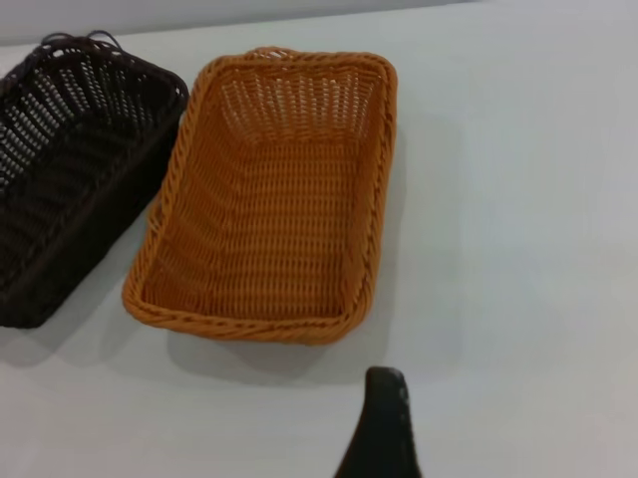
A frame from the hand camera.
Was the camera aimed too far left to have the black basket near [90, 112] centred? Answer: No
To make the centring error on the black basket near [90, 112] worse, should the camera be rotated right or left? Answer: Right
